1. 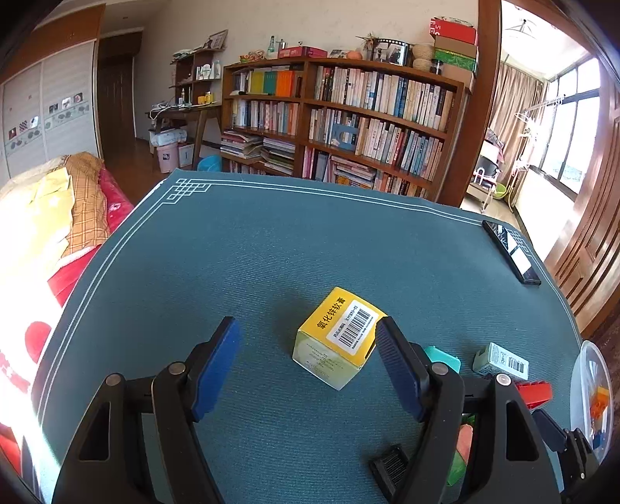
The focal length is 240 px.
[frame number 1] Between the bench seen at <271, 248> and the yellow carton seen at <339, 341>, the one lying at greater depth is the bench.
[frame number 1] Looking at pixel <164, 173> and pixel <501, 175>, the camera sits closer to pixel <164, 173>.
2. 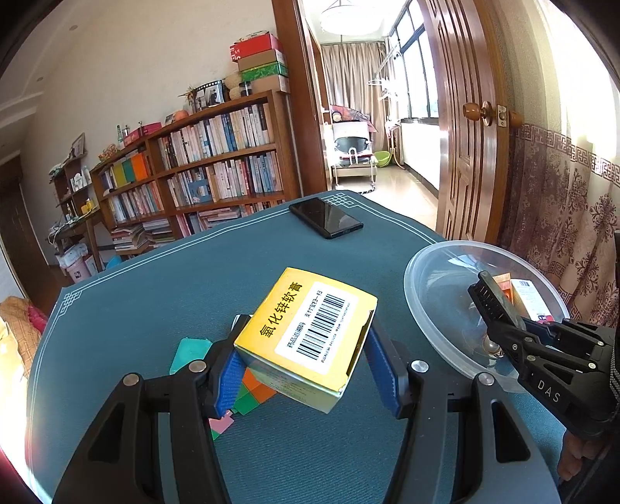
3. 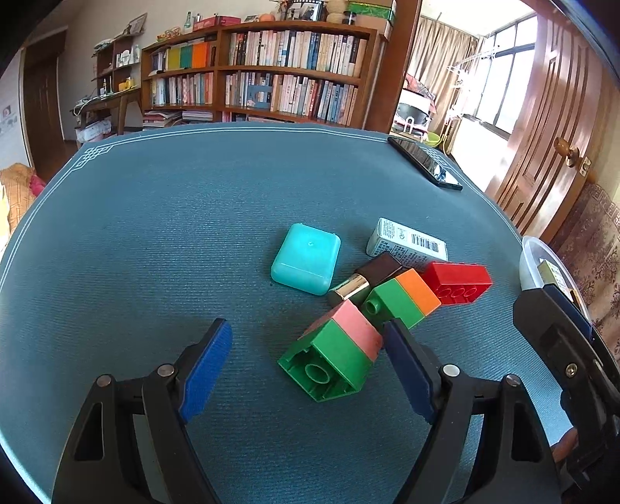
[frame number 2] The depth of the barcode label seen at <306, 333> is eight centimetres.
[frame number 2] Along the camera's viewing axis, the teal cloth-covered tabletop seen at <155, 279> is thirty-five centimetres out.
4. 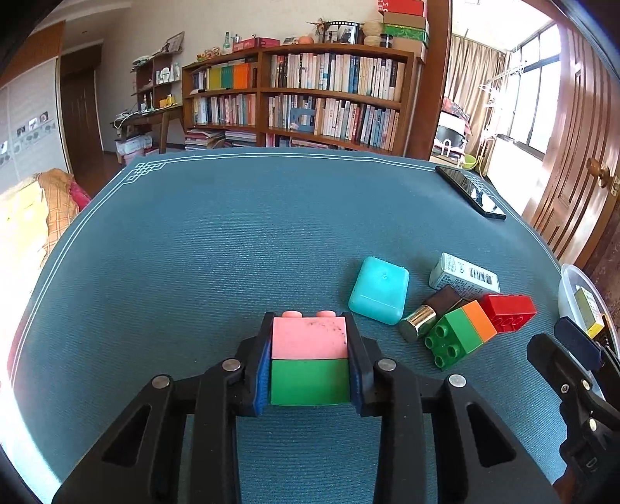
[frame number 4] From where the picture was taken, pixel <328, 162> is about thirty-seven centimetres away.
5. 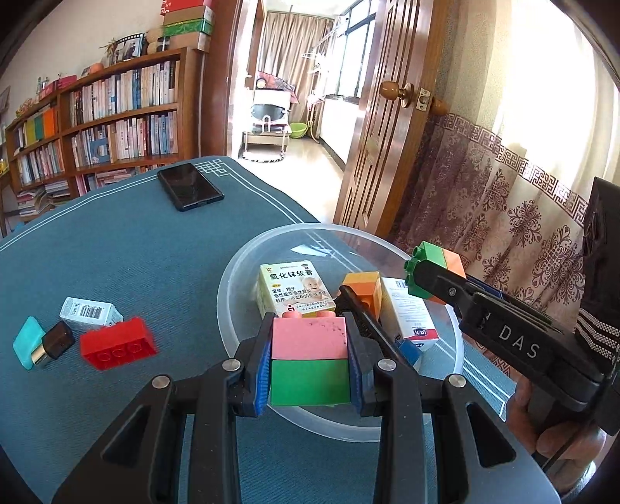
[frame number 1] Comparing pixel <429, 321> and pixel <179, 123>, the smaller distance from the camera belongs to pixel <429, 321>.
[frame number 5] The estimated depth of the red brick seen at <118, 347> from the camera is twelve centimetres.
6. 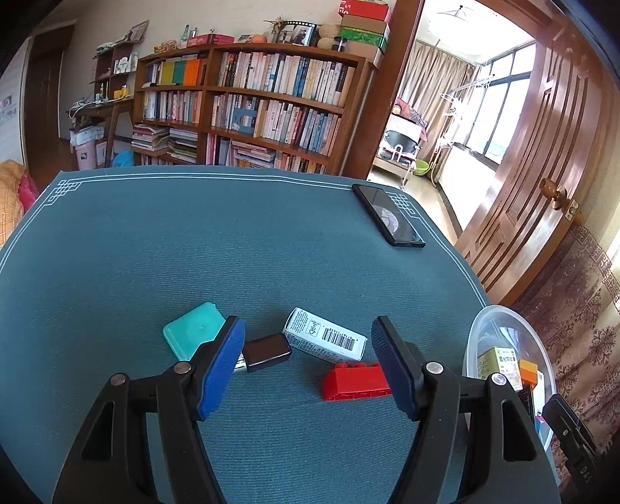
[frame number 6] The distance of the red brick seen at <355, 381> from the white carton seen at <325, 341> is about four centimetres.
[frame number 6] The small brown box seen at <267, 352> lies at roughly sixteen centimetres from the camera.
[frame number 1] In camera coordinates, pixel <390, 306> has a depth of twenty-two centimetres.
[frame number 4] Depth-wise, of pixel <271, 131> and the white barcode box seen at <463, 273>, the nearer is the white barcode box seen at <463, 273>.
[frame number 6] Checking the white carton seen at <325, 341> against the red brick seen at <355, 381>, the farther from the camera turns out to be the white carton.
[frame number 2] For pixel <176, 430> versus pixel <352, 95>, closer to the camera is pixel <176, 430>.
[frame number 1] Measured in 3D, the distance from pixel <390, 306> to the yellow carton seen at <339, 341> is eleven centimetres.
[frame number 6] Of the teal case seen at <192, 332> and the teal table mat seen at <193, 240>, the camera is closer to the teal case.
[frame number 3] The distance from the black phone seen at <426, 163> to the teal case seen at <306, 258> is thirty-four centimetres.
